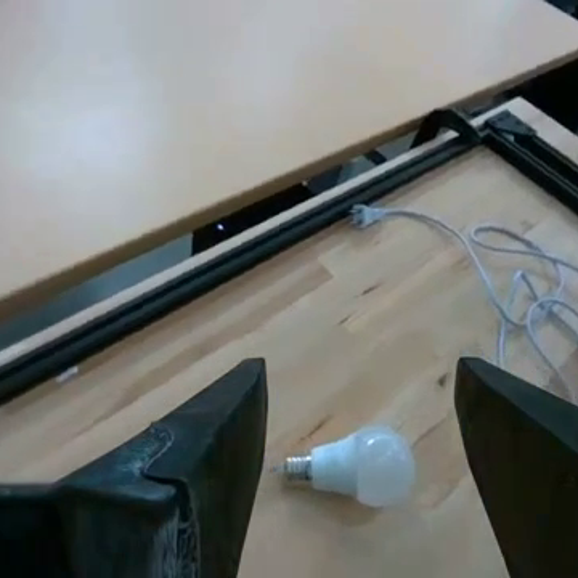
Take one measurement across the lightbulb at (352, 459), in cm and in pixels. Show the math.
Physical size ≈ 5.1 cm
Edges: (342, 493), (362, 429)
Size in pixels = √((362 − 342)² + (493 − 429)²) = 67 px
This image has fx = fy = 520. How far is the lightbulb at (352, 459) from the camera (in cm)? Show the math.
Depth = focal length × physical size / size in pixels = 520 × 5.1 / 67 = 39.6 cm
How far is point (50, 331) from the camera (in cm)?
42.7
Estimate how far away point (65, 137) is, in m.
0.564
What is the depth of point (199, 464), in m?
0.063
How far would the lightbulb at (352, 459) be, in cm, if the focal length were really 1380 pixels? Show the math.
Depth = focal length × physical size / size in pixels = 1380 × 5.1 / 67 = 105.0 cm
